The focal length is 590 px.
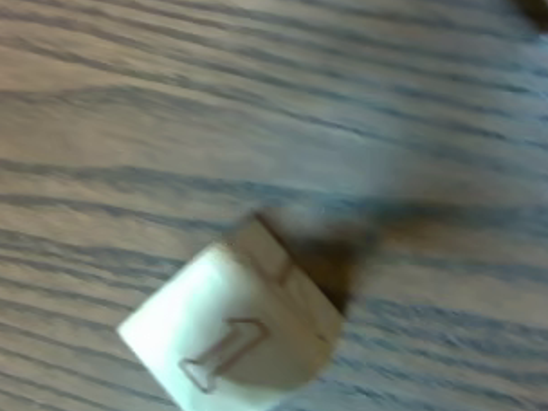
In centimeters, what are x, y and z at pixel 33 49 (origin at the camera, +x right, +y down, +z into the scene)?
(-6.0, -3.9, 14.2)

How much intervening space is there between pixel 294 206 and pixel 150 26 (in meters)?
0.053

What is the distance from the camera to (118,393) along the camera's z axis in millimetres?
150

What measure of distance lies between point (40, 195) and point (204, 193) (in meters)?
0.046

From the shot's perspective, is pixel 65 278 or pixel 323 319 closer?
pixel 323 319

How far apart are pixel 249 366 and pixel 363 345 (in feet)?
0.119

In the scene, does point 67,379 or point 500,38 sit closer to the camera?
point 500,38

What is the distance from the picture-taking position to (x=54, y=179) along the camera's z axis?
146mm

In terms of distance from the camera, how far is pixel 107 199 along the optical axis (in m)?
0.143

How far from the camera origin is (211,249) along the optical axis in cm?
10.6

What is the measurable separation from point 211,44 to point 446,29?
0.158 ft

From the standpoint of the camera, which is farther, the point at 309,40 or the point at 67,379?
the point at 67,379

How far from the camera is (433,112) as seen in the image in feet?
0.407

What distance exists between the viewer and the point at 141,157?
0.139m

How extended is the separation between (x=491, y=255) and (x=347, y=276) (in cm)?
2.9

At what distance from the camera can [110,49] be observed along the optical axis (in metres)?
0.137

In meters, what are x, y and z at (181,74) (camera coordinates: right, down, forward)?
(-0.022, -0.030, 0.134)

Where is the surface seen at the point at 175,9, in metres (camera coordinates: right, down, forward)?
(-0.023, -0.044, 0.132)

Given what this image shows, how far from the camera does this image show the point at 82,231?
146 mm

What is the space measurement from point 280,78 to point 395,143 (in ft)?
0.092

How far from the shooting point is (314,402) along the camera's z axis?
0.138m
